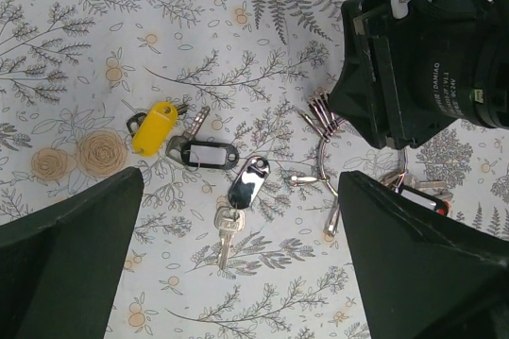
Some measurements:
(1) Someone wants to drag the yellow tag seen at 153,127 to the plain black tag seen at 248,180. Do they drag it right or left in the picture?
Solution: Right.
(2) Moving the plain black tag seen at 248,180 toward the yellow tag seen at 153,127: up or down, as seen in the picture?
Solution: Up.
